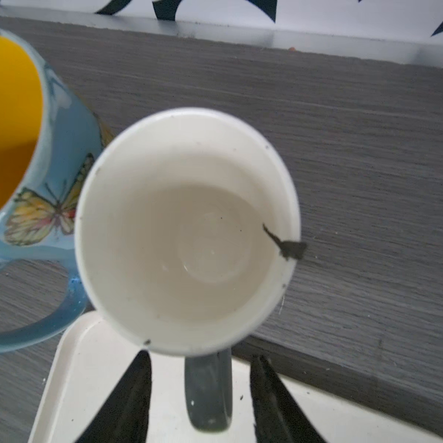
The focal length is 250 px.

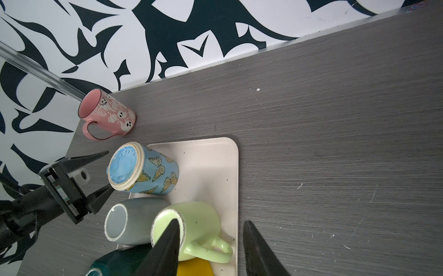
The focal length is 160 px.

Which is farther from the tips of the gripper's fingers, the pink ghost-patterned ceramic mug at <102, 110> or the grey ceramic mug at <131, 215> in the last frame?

the pink ghost-patterned ceramic mug

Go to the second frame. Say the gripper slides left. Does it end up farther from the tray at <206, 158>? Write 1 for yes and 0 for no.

0

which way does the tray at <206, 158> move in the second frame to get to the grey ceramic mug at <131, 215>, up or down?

down

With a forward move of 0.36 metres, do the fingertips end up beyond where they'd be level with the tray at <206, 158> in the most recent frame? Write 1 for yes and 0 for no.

1

